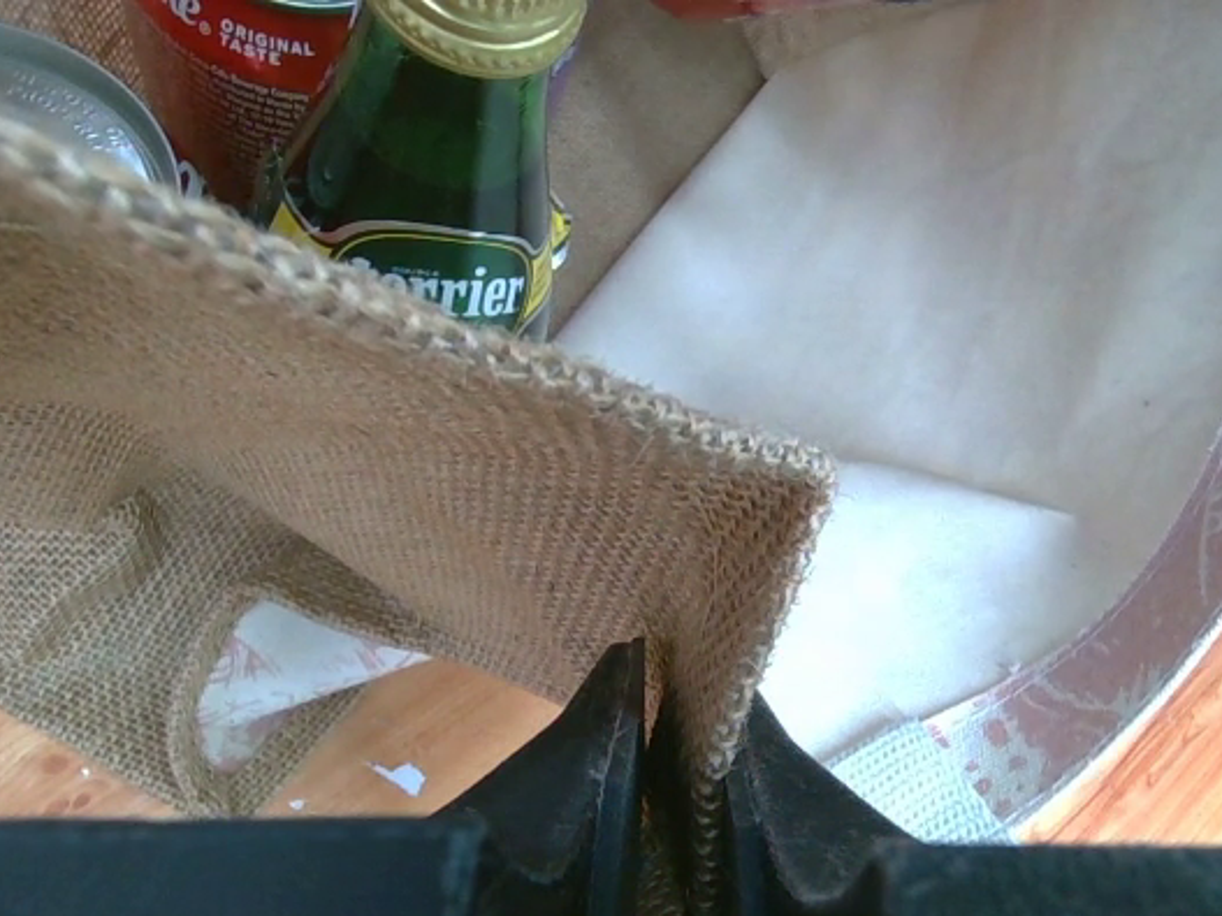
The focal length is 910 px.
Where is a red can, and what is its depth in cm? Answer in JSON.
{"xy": [237, 70], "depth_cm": 17.1}
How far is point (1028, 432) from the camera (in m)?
0.23
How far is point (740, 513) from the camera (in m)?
0.10
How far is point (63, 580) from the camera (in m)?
0.21
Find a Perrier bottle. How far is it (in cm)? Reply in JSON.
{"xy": [411, 175], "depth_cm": 14.3}
